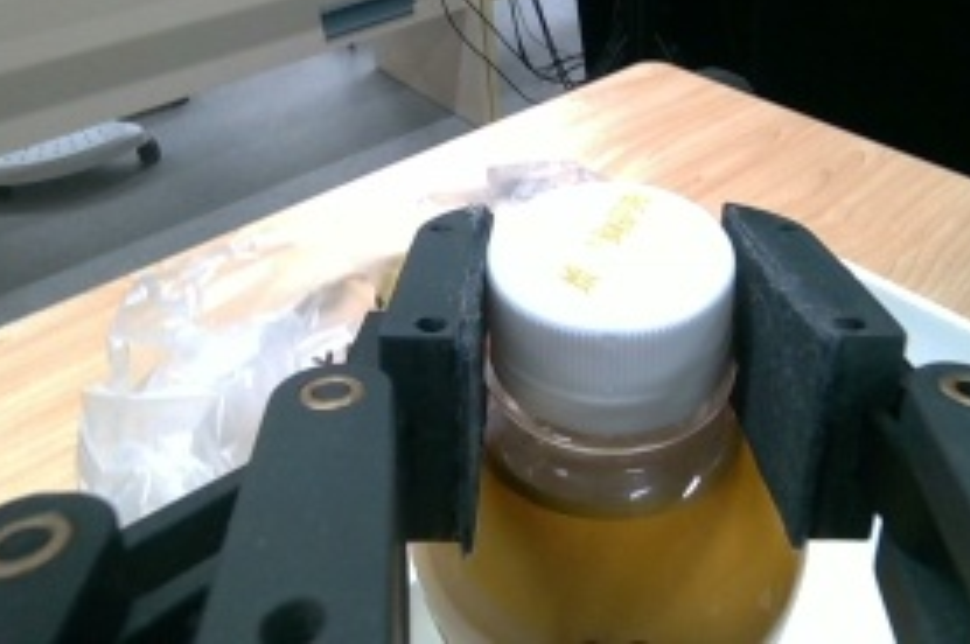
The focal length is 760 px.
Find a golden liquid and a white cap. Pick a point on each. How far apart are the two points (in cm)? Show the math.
Golden liquid: at (677, 575), depth ≈ 8.4 cm
White cap: at (611, 253), depth ≈ 9.0 cm
Offset across the image ≈ 3.6 cm
Depth offset = 9.0 − 8.4 = 0.6 cm
Total distance = √(offset across the image² + depth offset²) = √(3.6² + 0.6²) = 3.6 cm
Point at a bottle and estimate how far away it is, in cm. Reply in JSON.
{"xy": [632, 540], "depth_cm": 8.4}
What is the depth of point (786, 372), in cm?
7.9
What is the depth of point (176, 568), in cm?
6.5
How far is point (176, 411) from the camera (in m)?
0.297
